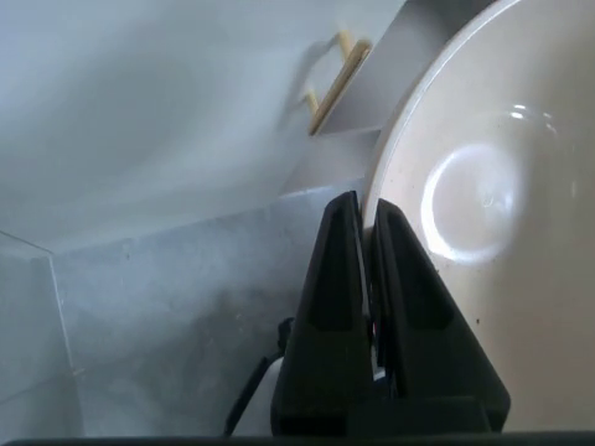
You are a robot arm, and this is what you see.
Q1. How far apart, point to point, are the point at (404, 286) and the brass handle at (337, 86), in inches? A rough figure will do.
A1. 10

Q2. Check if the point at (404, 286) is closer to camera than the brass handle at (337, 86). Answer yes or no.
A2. Yes

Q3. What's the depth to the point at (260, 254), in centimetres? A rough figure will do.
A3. 90

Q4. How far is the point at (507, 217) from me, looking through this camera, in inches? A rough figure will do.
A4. 6

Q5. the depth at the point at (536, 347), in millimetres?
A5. 149

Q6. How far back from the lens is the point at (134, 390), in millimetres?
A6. 817

